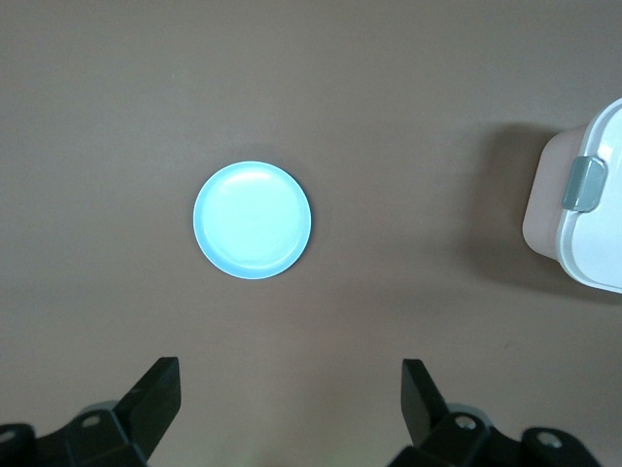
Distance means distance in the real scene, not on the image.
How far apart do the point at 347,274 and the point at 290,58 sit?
1.151 ft

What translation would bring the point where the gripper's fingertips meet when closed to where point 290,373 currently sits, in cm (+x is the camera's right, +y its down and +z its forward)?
(-3.1, 16.9, 47.9)

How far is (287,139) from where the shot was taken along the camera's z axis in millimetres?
593

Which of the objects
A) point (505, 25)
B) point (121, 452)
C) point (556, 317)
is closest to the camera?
point (121, 452)

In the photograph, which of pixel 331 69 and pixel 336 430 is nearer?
pixel 331 69

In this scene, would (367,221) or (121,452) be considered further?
(367,221)

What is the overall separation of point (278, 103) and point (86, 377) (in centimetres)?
56.8

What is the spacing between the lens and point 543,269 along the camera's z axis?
2.018 feet

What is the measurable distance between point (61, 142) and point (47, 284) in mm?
237

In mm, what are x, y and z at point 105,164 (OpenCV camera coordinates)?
(-335, -117, 601)

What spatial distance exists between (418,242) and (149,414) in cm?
54.0

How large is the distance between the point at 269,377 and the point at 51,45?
2.083 ft

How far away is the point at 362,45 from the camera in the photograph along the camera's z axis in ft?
1.881

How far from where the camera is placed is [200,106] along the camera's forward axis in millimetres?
588

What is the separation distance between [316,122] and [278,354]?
0.388m

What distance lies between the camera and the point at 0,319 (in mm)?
636

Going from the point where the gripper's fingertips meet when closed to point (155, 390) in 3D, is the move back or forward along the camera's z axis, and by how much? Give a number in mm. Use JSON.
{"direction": "back", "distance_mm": 37}

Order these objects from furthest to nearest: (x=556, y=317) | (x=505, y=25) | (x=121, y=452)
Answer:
(x=556, y=317), (x=505, y=25), (x=121, y=452)

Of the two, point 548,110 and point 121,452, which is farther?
point 548,110

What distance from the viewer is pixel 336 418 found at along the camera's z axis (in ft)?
2.145

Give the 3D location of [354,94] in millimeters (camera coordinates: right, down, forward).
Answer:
(62, -221, 583)

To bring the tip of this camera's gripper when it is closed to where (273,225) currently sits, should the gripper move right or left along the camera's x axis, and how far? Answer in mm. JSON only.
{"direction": "left", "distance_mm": 55}

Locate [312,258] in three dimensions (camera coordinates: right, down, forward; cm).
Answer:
(-0.3, 3.4, 61.7)

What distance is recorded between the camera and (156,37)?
1.887 ft

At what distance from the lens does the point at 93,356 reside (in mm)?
643

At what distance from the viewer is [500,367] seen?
638mm

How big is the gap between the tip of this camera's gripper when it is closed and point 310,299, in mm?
463
